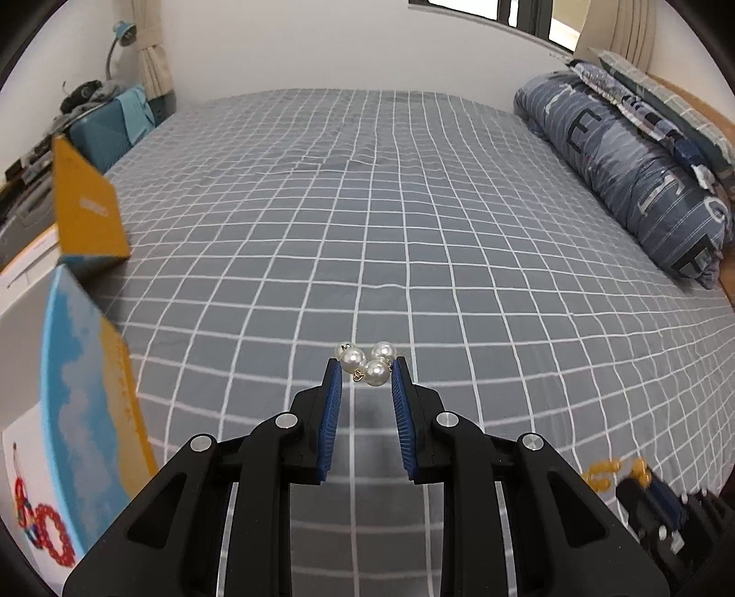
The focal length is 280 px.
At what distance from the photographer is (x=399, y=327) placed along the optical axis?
0.250 metres

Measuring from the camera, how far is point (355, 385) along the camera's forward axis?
212 mm

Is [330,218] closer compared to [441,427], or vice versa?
[441,427]

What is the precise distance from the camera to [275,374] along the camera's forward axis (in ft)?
0.700

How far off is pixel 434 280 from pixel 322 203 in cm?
21.0

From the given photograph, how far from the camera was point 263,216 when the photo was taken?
1.201 ft

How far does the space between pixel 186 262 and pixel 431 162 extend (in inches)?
19.78

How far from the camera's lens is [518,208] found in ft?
1.447

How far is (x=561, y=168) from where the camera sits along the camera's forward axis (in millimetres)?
642

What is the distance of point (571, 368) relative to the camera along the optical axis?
0.734 ft

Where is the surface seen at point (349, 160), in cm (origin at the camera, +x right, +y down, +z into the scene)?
(-3.2, -28.3, 51.4)

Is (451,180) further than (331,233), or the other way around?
(451,180)

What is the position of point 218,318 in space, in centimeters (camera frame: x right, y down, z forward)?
(-14.0, 1.6, 24.3)

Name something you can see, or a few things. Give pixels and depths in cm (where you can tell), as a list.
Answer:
- rolled blue duvet [630,179]
- grey checked bedsheet [413,220]: 37.5 cm
- teal case [106,133]
- red bead string [45,532]

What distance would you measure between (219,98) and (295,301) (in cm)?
109.8

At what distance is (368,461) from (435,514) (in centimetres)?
6.3

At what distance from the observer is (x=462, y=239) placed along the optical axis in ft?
1.156

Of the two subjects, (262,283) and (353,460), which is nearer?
(353,460)
